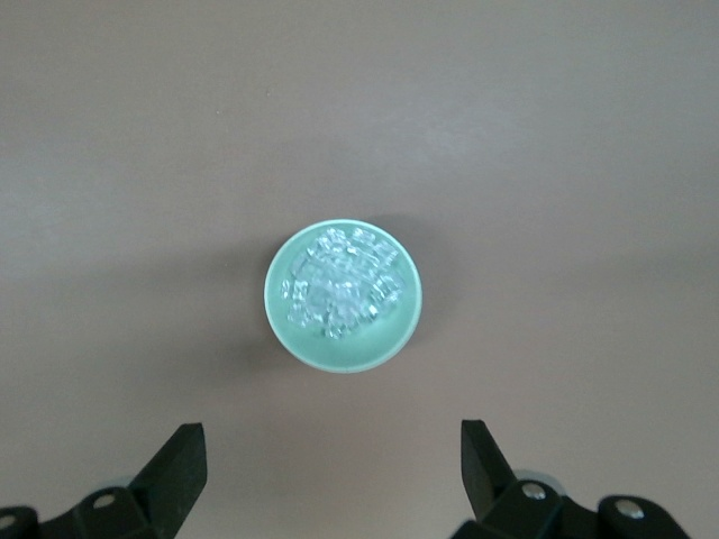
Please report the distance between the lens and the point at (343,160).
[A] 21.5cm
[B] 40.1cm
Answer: B
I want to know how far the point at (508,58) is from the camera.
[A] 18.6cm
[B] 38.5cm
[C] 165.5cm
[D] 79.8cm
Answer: B
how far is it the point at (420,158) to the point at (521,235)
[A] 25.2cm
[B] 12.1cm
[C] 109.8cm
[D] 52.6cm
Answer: B
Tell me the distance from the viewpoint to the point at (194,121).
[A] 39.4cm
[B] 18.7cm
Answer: A
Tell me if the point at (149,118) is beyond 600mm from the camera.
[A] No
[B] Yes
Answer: A
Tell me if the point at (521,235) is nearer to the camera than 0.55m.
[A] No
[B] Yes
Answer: B
